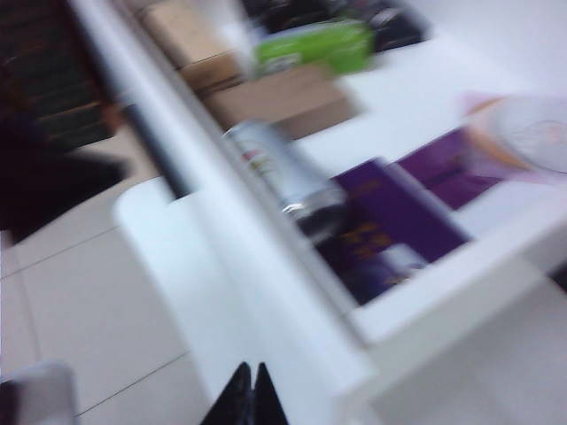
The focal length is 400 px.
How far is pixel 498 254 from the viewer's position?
0.225 meters

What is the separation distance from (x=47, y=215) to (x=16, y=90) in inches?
69.91

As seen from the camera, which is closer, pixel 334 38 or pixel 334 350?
pixel 334 350

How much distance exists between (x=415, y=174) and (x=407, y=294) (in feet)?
0.745

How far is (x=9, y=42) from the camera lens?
1.531m

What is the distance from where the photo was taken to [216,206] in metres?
0.234

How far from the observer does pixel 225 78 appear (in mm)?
473

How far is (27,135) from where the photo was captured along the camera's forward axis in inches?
10.31

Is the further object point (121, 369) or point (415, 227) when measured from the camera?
point (121, 369)

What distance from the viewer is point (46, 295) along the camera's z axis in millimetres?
1410

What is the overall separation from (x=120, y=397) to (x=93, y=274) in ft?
1.529

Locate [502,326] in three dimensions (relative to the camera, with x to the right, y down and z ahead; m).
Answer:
(0.256, 0.138, 0.485)

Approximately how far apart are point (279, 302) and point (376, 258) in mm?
150

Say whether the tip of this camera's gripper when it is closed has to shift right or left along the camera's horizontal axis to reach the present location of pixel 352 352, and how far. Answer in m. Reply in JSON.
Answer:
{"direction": "right", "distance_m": 0.036}

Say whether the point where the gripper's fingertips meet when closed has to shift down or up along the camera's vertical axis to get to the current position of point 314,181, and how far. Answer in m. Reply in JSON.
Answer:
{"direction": "up", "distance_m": 0.060}

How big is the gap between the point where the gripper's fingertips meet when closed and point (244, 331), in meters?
0.409

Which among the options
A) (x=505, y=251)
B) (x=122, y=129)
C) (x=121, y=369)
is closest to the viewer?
(x=505, y=251)

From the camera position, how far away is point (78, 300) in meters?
1.392

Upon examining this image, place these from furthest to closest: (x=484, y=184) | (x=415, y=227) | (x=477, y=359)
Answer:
(x=477, y=359)
(x=484, y=184)
(x=415, y=227)

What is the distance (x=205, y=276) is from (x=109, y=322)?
38.36 inches

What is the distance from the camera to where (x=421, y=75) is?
0.522 metres

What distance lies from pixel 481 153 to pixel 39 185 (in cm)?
40.0

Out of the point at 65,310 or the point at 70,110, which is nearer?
the point at 65,310

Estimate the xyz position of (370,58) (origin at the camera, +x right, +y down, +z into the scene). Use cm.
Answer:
(11.2, -20.8, 55.2)

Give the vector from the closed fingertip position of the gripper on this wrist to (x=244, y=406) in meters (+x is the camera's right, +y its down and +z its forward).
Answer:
(0.000, 0.003, -0.014)

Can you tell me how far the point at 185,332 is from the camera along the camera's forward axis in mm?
489

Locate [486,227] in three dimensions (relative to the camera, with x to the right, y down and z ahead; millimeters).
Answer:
(180, 15, 368)
